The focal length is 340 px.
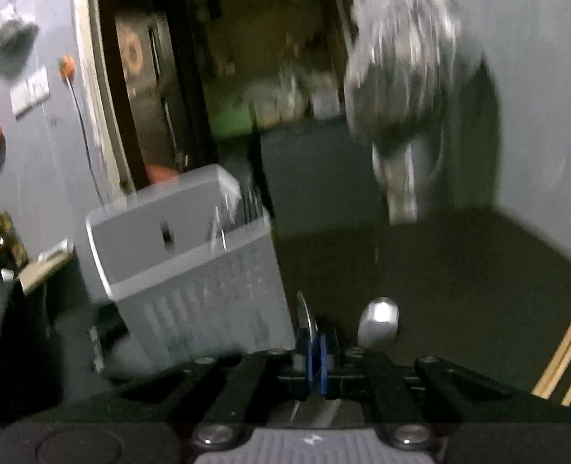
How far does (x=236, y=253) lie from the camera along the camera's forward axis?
21.5 centimetres

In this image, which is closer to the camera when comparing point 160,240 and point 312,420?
point 312,420

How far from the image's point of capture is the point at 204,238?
28.2 cm

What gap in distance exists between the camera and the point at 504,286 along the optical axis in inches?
12.27

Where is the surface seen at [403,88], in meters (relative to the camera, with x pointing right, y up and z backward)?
(0.165, 0.210, -0.434)

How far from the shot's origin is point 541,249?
1.159 feet

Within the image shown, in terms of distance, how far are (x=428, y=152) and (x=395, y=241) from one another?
1.074 feet

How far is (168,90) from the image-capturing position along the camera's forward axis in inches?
57.10

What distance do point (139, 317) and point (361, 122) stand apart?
0.416 m

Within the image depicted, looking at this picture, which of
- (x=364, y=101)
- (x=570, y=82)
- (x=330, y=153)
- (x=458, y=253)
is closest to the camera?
(x=570, y=82)

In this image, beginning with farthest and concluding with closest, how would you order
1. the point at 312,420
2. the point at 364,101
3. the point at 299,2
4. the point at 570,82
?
1. the point at 299,2
2. the point at 364,101
3. the point at 570,82
4. the point at 312,420

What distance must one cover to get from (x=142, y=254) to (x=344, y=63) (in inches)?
72.18

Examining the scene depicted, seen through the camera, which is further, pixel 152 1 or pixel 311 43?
pixel 311 43

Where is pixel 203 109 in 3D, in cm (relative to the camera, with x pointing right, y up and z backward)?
(-48.6, 71.3, -182.8)

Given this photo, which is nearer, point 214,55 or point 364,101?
point 364,101

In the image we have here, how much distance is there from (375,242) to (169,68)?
140.6cm

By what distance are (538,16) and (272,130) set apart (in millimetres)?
1735

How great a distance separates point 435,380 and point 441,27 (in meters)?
0.496

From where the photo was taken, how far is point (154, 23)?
4.357 feet

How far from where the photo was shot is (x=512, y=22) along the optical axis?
1.059 feet

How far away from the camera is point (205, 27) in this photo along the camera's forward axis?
1.745 m

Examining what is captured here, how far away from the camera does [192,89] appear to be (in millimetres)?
1653

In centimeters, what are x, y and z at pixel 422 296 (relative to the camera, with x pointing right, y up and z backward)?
(14.9, -6.9, -33.9)
